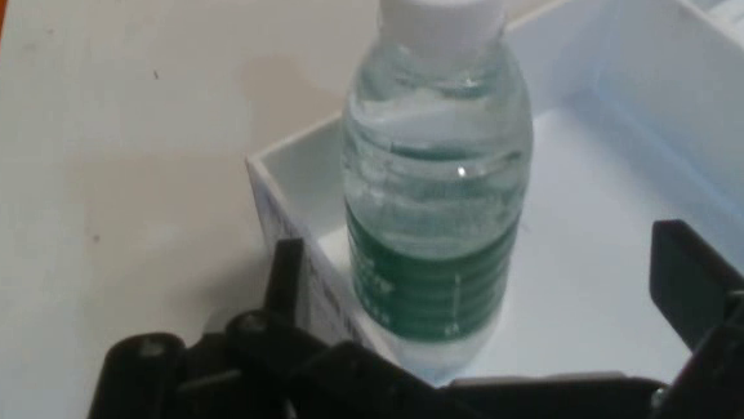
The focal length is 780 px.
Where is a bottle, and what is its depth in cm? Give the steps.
Location: (439, 115)
Edge pixels: (342, 149), (531, 149)
Size in the image = 531 − 342 = 189 px
Actual size ≈ 5.8 cm
Depth = focal length × actual size / size in the image = 780 × 5.8 / 189 = 23.9 cm
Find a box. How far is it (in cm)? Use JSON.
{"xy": [633, 62], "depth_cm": 37.7}
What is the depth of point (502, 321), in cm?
32.9
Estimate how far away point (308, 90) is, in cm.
42.2
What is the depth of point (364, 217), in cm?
24.5
